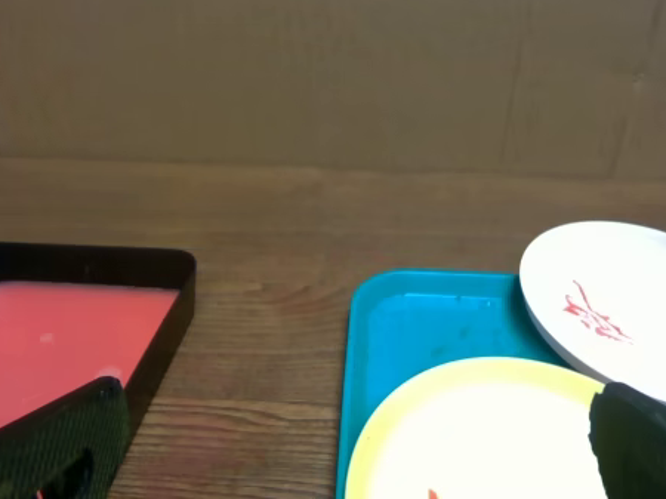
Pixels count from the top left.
Question: Need to align with the yellow-green plate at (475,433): what's my horizontal and vertical correction?
Answer: That's 67 millimetres to the right and 154 millimetres down.

Question: Going 100 millimetres along the direction the fingers point: short of the tray at (434,319) still? Reply YES or NO.
Answer: YES.

Question: Is the tray at (434,319) to the gripper's left or to its right?
Answer: Right, as far as I can tell.

Question: How far ahead, along the approach direction, is the yellow-green plate from the gripper fingers?
Answer: The yellow-green plate: 129 millimetres.

